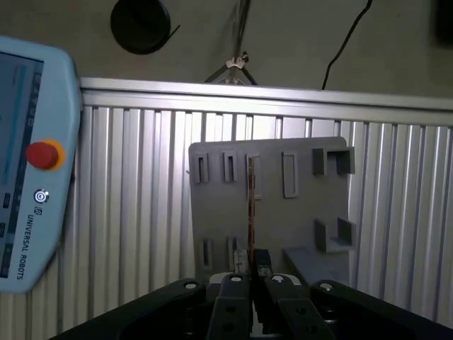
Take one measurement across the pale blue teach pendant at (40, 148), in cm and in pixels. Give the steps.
Physical size ≈ 26.9 cm
Edges: (40, 44), (40, 275)
Size in pixels = 275 − 44 = 231 px
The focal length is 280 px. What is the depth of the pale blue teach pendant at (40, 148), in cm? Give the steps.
Depth = focal length × physical size / size in pixels = 280 × 26.9 / 231 = 32.6 cm
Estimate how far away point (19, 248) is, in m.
0.326
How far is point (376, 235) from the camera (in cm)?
38.1
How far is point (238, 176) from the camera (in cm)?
35.8
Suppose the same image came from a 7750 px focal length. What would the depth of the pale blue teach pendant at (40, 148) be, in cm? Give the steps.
Depth = focal length × physical size / size in pixels = 7750 × 26.9 / 231 = 902.5 cm
